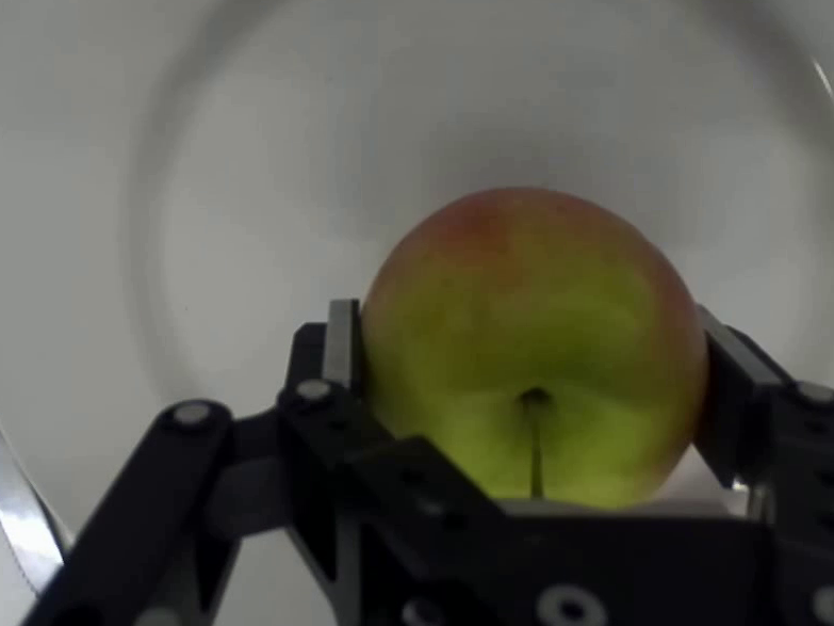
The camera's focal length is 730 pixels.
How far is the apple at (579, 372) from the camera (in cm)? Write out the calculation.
Real size ≈ 6.7 cm
Edges: (392, 251), (689, 443)
Apparent size = √((689 - 392)² + (443 - 251)²) = 354 px
Depth = focal length · real size / apparent size = 730 · 6.7 / 354 = 13.8 cm
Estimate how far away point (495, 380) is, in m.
0.130
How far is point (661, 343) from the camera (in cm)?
13.2
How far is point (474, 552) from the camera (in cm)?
7.8
